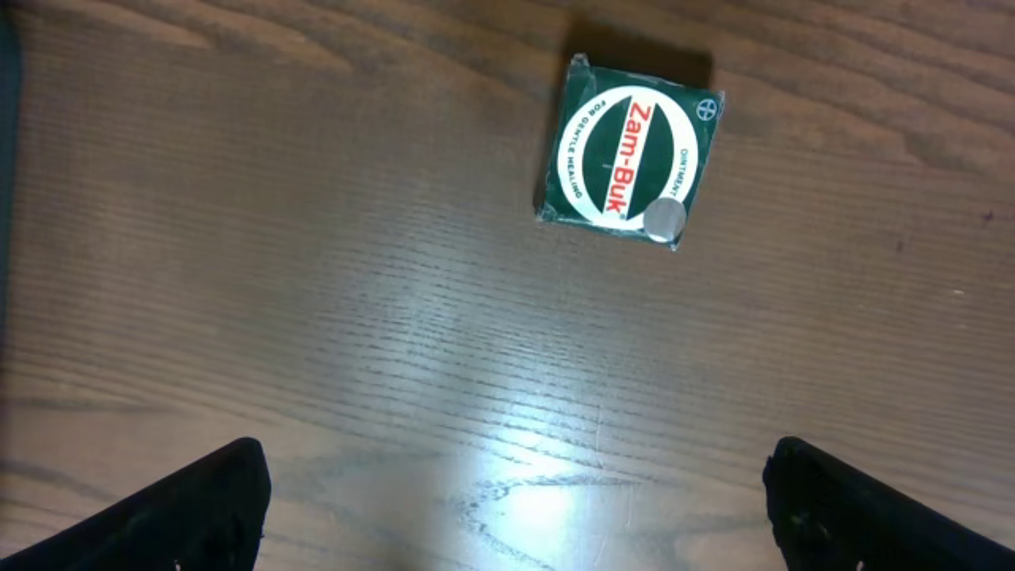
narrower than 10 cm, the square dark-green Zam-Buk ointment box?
yes
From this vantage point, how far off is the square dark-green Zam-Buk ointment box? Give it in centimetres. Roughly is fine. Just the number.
20
